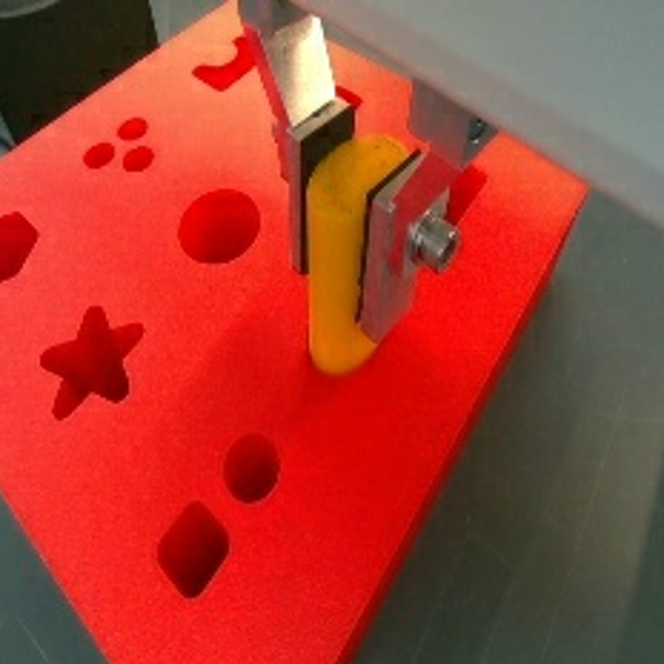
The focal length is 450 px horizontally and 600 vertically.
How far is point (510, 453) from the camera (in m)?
0.198
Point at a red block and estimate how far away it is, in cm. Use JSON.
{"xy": [227, 516], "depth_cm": 13.7}
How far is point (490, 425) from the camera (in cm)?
20.4
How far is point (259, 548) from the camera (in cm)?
13.2
